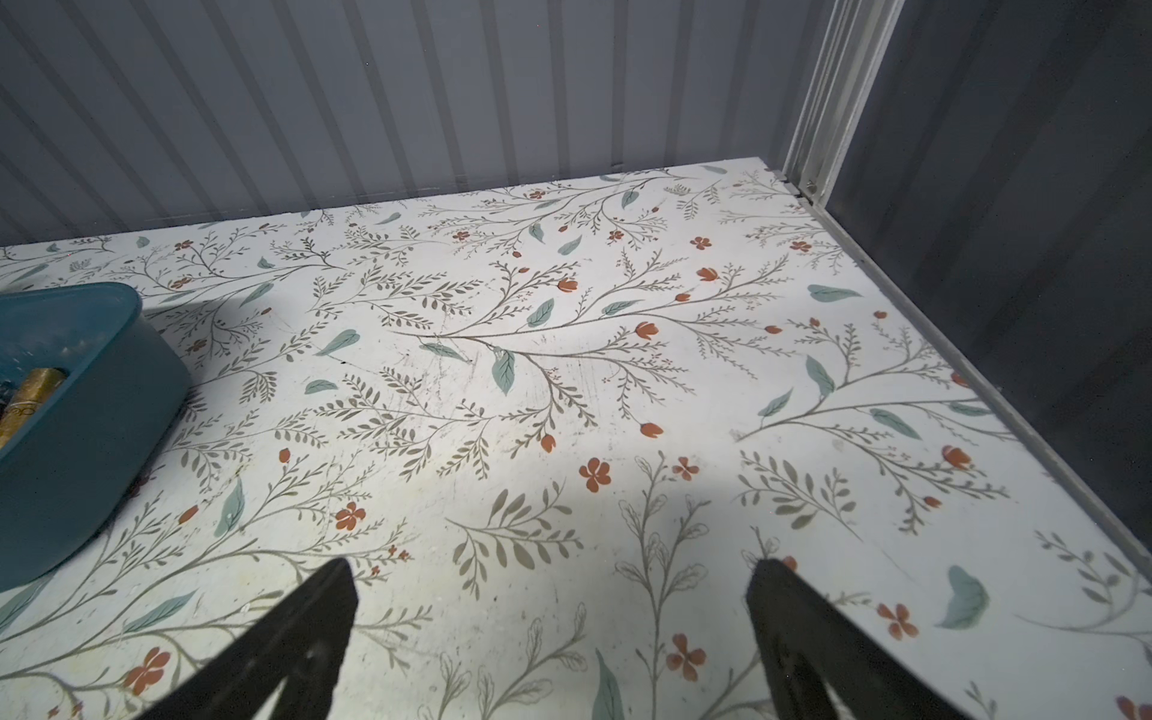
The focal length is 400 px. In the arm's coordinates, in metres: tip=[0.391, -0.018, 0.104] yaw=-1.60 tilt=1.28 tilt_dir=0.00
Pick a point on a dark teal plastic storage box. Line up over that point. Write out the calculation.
Dark teal plastic storage box: at (86, 441)
Spot straight below the gripper: (576, 673)
Offset right in the picture ≈ -0.241 m
Offset up in the picture ≈ 0.081 m
Picture right, in the arm's axes = (cos(yaw), sin(yaw)) = (cos(-1.60), sin(-1.60)) = (-0.029, -1.000)
Picture up, in the arm's axes = (-sin(yaw), cos(yaw)) = (1.000, -0.029)
Move = offset right · picture right + offset up · picture up = -0.241 · (-0.029, -1.000) + 0.081 · (1.000, -0.029) = (0.088, 0.239) m
Goal = tip + move = (0.391, -0.018) + (0.088, 0.239) = (0.479, 0.221) m
Length of the move = √(0.088² + 0.239²) = 0.255 m
Lined up already (within 0.02 m)? 0.255 ≥ 0.02, so no
